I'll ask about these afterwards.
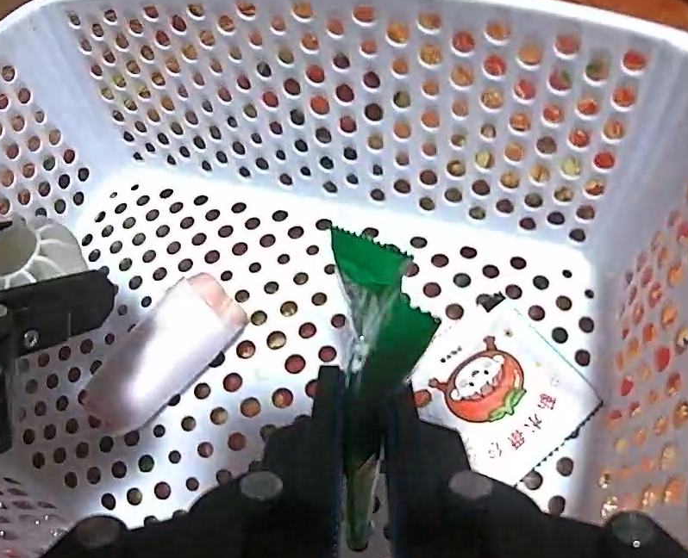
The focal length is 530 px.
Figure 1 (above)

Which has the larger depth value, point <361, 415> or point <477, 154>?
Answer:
point <477, 154>
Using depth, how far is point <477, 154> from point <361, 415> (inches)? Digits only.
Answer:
5.2
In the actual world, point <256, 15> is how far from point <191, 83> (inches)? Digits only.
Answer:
2.2
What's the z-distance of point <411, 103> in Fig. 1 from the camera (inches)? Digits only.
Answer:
7.7
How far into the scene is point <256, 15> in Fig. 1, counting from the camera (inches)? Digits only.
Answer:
7.1
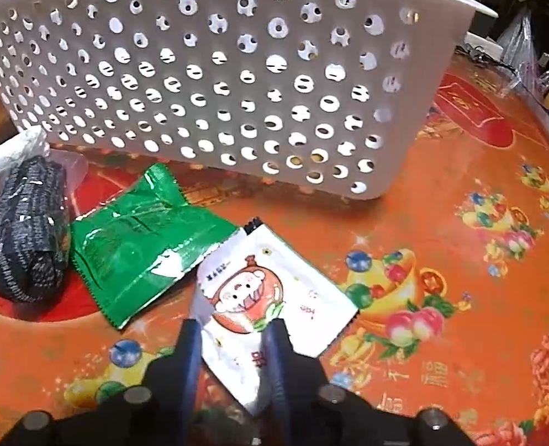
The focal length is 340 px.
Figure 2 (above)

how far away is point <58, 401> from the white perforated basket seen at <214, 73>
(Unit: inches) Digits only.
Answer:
6.1
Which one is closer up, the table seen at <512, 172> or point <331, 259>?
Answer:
point <331, 259>
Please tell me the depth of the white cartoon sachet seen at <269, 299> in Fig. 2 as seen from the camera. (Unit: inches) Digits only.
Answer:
5.5
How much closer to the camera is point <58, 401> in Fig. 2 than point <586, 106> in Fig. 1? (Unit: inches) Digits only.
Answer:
2.4
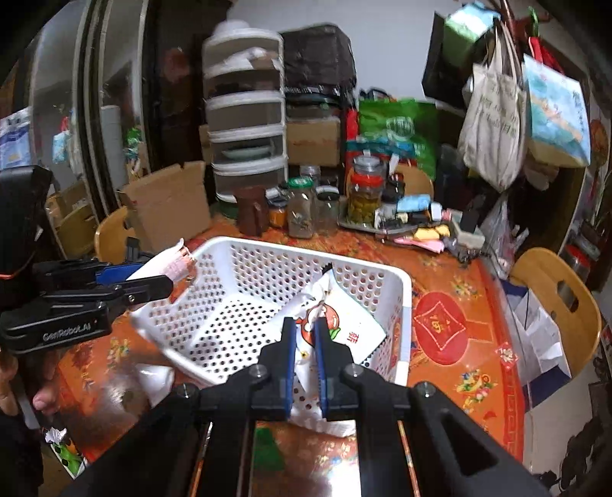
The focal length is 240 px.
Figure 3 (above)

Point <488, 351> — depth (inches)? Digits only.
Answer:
11.7
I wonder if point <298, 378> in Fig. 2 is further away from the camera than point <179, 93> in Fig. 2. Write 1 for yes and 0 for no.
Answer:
0
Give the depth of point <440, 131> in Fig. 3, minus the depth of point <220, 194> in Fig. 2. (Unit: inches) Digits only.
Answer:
26.6
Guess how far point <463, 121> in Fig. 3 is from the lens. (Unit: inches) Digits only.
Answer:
34.2
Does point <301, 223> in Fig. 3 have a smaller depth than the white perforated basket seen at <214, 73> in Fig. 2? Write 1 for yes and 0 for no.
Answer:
0
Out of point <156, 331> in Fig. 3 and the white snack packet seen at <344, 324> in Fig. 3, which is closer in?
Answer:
white snack packet seen at <344, 324> in Fig. 3
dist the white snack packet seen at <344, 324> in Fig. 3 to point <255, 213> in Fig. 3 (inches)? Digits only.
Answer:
19.4
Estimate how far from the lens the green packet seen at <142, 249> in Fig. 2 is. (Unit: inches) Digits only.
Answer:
5.5
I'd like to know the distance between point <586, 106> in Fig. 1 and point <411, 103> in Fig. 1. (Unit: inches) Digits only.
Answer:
2.6
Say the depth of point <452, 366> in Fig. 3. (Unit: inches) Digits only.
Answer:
11.4
